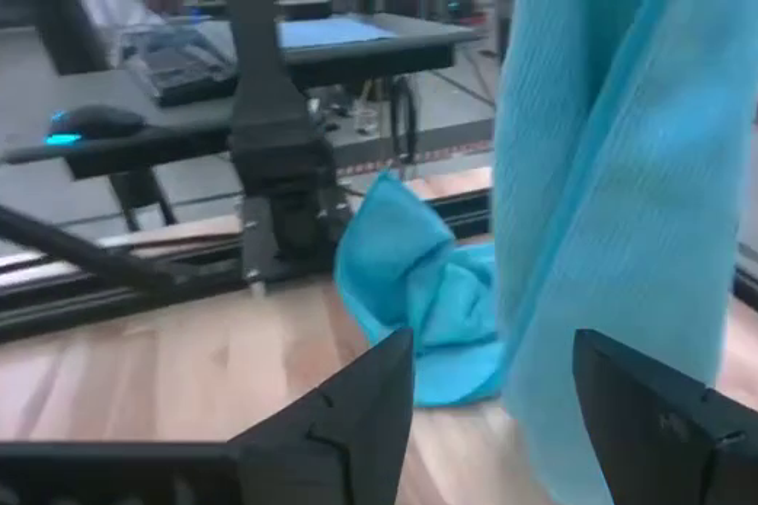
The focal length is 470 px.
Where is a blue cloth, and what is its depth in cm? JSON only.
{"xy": [413, 281], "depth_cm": 39.4}
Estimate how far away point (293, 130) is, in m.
0.41
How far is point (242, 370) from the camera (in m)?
0.38
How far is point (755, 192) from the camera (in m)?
2.50
